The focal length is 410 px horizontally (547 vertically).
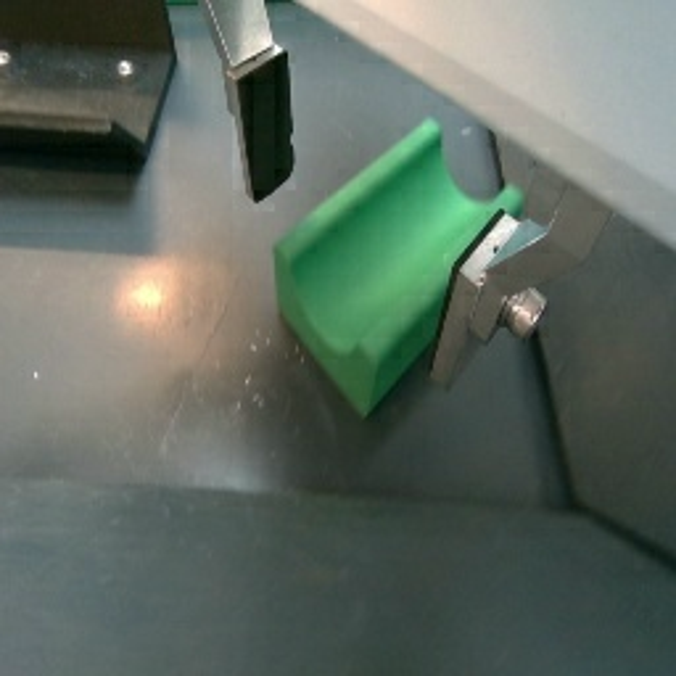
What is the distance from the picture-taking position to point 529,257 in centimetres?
9.3

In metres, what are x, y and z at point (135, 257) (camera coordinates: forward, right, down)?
(0.205, -0.097, -0.030)

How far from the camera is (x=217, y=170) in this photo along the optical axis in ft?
0.767

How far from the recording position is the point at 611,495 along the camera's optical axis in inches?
5.80

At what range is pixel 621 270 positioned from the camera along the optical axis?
0.168 m

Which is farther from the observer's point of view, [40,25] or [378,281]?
[40,25]

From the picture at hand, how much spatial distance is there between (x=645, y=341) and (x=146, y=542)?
0.182m

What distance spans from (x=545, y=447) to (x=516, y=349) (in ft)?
0.120

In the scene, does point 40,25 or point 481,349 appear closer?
point 481,349

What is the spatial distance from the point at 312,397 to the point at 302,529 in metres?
0.052

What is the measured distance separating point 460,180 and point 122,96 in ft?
0.676

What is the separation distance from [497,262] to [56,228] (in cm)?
21.5

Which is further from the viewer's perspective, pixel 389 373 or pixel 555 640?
pixel 389 373

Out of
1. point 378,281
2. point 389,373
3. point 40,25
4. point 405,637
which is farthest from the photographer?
point 40,25

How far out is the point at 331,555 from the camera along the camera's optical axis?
0.406ft

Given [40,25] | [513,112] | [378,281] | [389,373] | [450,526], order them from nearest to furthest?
[513,112] < [450,526] < [389,373] < [378,281] < [40,25]

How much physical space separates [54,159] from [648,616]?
0.989 ft

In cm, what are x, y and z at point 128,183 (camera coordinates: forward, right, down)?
(22.6, -11.2, -6.4)

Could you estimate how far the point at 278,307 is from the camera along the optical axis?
0.196m

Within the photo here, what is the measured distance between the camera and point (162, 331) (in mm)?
188

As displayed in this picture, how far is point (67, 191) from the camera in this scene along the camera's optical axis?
0.221 metres

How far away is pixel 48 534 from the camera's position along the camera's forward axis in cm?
12.4

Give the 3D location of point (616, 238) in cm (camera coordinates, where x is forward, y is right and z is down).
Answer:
(17.4, 12.2, -3.2)
